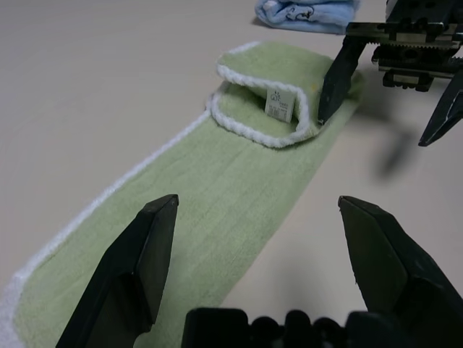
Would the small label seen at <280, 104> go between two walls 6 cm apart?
Yes
